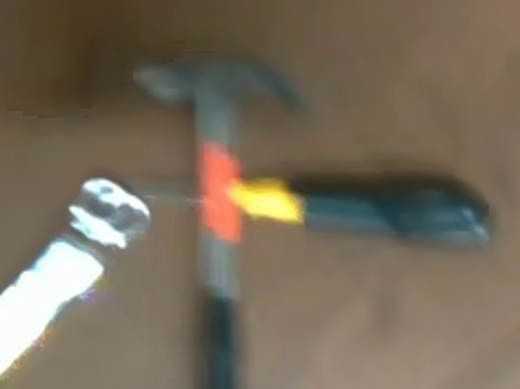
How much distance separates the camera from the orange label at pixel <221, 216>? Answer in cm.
I'd say 30.4 cm.
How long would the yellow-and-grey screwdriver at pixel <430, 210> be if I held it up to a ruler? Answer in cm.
About 10.3 cm, I think.
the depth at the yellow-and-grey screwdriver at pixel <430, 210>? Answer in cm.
The yellow-and-grey screwdriver at pixel <430, 210> sits about 29.1 cm away.
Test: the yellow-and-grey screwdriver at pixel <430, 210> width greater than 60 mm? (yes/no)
No.
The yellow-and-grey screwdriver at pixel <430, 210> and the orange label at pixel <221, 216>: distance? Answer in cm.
The distance is about 8.5 cm.
